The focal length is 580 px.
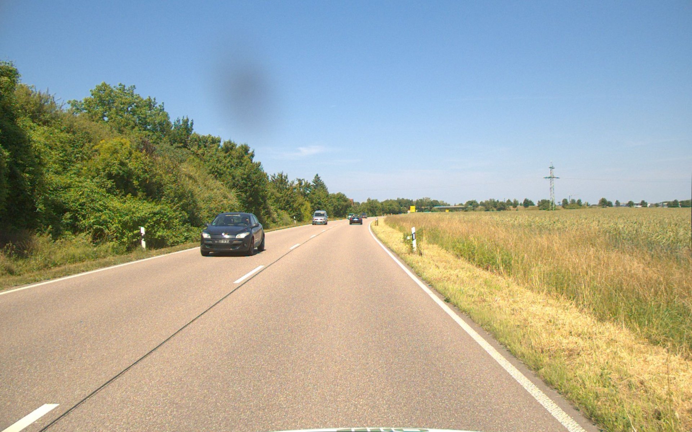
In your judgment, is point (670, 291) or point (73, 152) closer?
point (670, 291)

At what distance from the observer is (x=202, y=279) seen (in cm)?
1308

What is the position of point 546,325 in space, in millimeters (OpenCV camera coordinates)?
(2557, 1414, 7637)

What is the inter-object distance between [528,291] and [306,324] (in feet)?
17.6

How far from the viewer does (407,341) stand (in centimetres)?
694

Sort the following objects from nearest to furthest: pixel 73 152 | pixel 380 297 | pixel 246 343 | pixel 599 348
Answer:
pixel 599 348 → pixel 246 343 → pixel 380 297 → pixel 73 152

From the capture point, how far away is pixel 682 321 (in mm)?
7310

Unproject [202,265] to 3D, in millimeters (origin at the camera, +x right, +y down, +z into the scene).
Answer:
(-4197, 1424, 16394)

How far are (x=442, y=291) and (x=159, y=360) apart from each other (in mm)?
6442

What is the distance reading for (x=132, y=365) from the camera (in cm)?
592

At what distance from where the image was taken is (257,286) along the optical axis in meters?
11.9

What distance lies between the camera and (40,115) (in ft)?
92.7

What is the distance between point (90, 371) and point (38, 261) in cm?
1324

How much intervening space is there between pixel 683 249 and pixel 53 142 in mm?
25402

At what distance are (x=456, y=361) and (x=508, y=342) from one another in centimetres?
103

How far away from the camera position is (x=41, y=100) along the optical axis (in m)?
28.1

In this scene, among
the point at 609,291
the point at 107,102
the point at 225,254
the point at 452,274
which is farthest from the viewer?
the point at 107,102

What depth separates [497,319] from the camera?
26.0 feet

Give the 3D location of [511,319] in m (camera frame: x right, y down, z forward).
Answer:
(2.17, 1.39, 7.91)

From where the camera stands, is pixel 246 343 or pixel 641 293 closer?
pixel 246 343

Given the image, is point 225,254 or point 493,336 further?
point 225,254

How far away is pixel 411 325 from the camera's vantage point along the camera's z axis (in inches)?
311

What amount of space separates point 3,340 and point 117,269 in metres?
8.44
